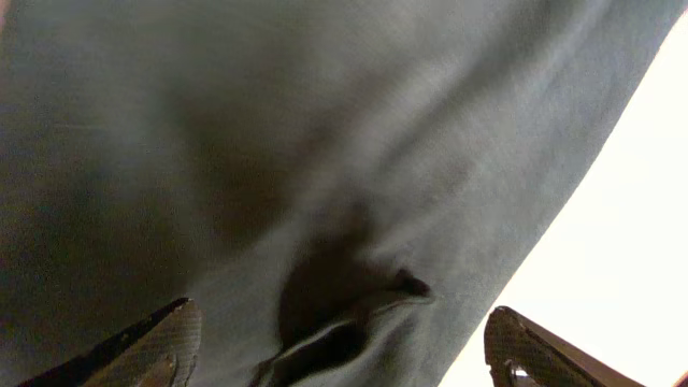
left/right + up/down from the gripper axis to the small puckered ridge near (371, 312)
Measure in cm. 1 cm right / 5 cm down
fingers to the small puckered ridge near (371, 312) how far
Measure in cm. approx. 7 cm
